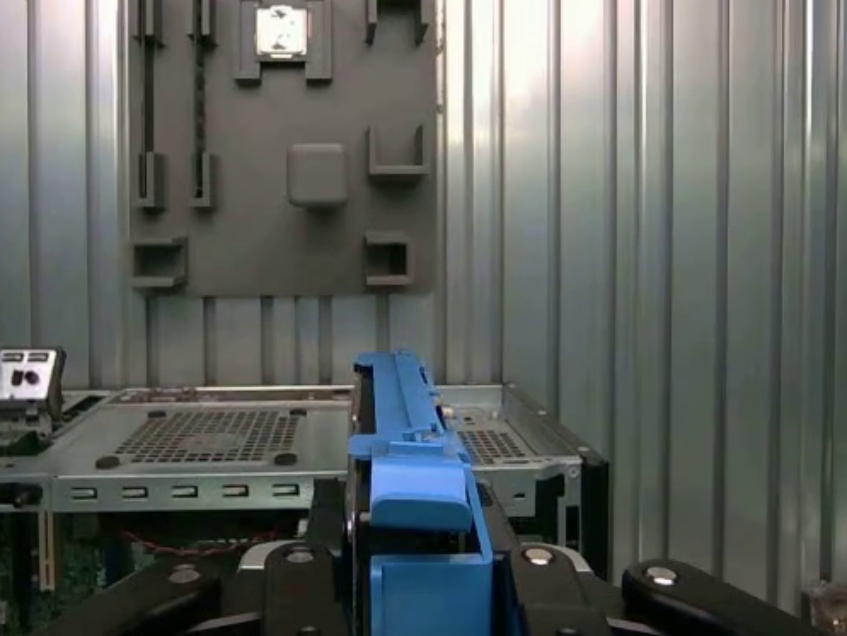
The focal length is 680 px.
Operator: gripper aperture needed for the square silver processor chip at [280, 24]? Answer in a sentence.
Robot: A gripper closing on the square silver processor chip at [280, 24] needs an opening of about 3.3 centimetres.
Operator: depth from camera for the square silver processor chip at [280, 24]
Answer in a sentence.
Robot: The square silver processor chip at [280, 24] lies at roughly 44.0 centimetres from the camera.
